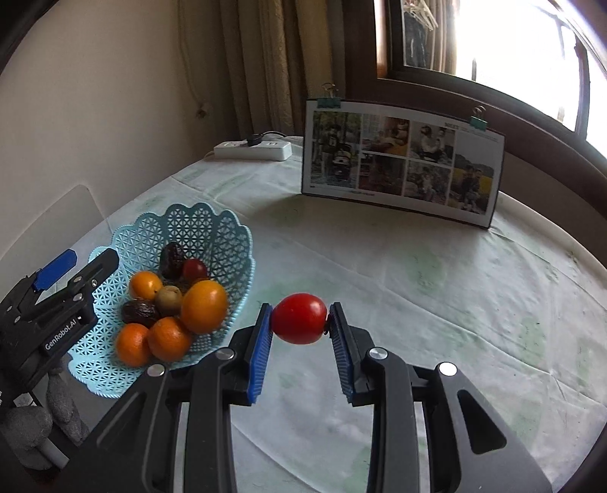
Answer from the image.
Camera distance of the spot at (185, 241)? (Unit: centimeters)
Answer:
24.6 cm
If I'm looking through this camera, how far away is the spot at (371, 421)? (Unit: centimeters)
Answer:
12.6 cm
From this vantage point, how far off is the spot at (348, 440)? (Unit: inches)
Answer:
4.6 in
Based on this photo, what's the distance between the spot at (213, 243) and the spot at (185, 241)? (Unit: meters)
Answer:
0.041 m
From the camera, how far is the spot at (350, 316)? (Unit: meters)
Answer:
0.193 m
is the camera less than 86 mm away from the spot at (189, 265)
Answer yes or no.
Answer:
No
